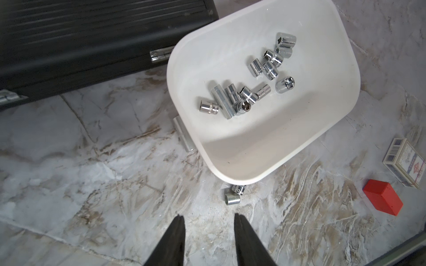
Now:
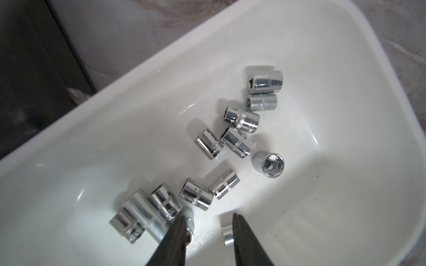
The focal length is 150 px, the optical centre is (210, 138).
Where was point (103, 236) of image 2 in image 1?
[193, 109]
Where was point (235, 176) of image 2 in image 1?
[269, 87]
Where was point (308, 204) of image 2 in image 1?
[303, 115]
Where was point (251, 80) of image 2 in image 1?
[279, 38]
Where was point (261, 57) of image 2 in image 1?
[285, 28]
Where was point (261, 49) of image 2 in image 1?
[286, 23]
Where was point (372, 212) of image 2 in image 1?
[336, 105]
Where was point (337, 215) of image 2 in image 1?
[319, 113]
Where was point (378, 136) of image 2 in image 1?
[339, 66]
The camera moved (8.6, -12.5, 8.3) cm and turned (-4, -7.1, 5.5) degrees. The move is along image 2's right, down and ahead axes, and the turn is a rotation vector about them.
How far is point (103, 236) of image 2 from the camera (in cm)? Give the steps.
In image 1: (193, 109)
Lens distortion: small, but non-square pixels can throw off triangulation
Depth ≈ 12.2 cm
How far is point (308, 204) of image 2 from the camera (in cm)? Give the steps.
In image 1: (303, 115)
Lens distortion: small
Corrected for the turn = (303, 115) rotated by (4, 7.1, -5.5) degrees = (329, 91)
Shift in y = 91 - 204 = -113 px
Pixels from centre = 91 - 138 = -47 px
Depth = (focal length · move down - pixels from centre · move ahead) / shift = (150 · (-12.5) - (-47) · 8.3) / (-113) = (-1875 - (-390.1)) / (-113) = -1484.9 / (-113) = 13.1 cm
